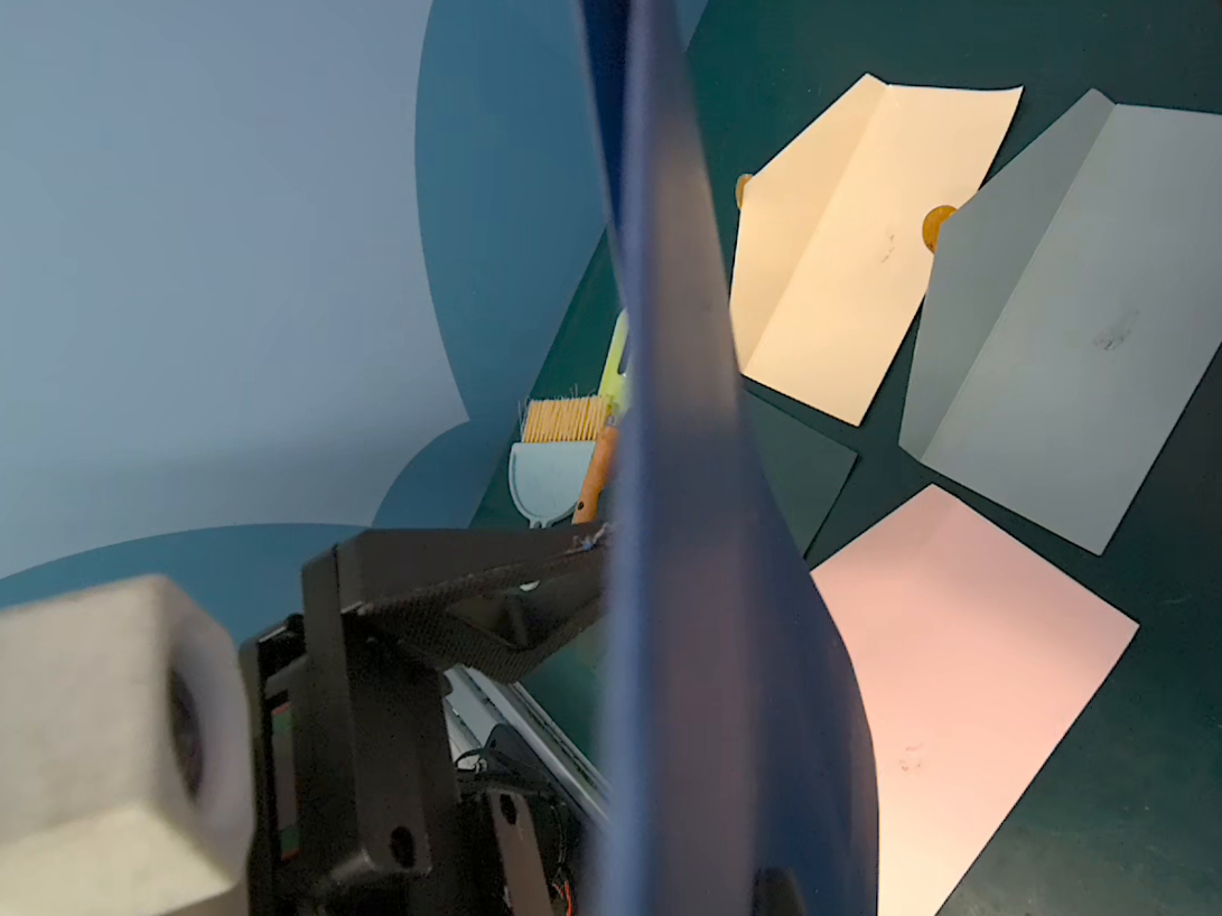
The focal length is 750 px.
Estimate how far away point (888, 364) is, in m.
0.48
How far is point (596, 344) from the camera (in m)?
0.68
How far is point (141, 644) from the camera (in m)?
0.09
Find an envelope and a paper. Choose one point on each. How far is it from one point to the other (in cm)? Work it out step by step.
Envelope: pixel (830, 276), depth ≈ 52.6 cm
Paper: pixel (1107, 248), depth ≈ 41.1 cm
Difference in the image plane ≈ 13.5 cm
Depth difference = 52.6 − 41.1 = 11.5 cm
Straight-line distance = √(difference in the image plane² + depth difference²) = √(13.5² + 11.5²) = 17.7 cm
